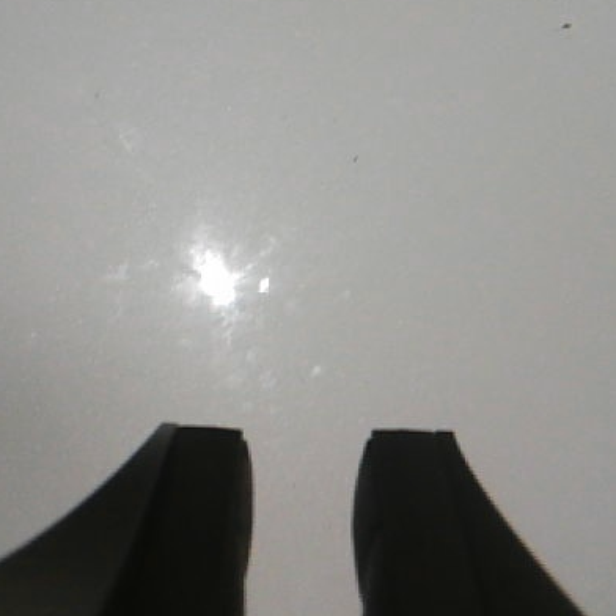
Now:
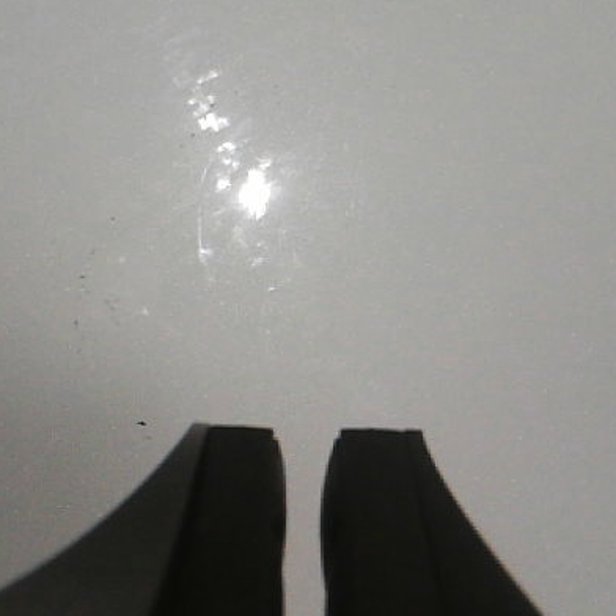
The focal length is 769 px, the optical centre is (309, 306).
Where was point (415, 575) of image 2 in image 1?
on the gripper
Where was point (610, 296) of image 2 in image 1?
out of view
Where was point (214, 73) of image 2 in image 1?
hidden
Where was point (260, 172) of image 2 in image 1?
out of view
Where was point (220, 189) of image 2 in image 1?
out of view
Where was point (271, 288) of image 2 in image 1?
out of view
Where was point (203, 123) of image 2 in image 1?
hidden
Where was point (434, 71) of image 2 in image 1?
hidden
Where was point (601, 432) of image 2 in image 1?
out of view
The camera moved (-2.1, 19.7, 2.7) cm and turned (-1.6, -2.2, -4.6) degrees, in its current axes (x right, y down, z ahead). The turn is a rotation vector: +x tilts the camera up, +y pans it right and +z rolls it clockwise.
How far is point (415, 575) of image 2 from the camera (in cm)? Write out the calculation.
Match in image 1: it moves with the camera, so can't triangulate
Depth by eye ≈ 8.1 cm
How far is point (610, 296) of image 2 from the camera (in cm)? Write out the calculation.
Match in image 1: out of view, so can't triangulate
Depth by eye ≈ 30.9 cm
